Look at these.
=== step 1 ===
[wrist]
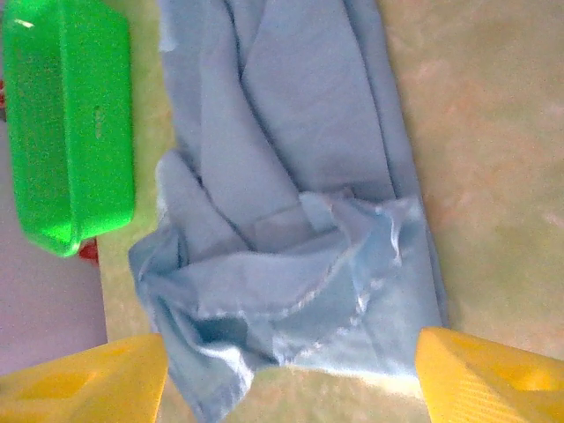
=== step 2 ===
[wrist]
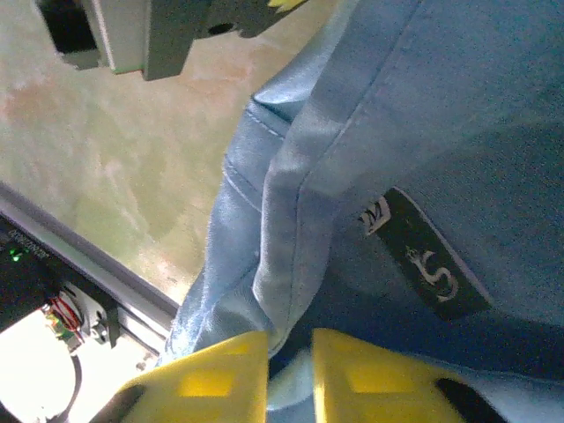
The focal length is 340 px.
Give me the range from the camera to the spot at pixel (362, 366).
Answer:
7.1 centimeters.
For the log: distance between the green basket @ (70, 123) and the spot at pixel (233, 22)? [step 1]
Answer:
23.5 centimeters.
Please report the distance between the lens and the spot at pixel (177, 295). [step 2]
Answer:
22.7 centimeters.
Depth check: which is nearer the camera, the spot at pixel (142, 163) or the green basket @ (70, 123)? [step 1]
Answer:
The green basket @ (70, 123).
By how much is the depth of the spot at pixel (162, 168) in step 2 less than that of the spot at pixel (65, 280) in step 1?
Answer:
46.7 centimeters.
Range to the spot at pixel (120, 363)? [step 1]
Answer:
7.2 centimeters.
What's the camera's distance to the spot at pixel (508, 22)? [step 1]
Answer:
20.5 centimeters.
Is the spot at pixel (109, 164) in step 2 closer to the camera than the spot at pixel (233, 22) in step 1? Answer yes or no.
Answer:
Yes.
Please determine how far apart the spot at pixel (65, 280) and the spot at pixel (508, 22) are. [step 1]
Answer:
74.5 centimeters.
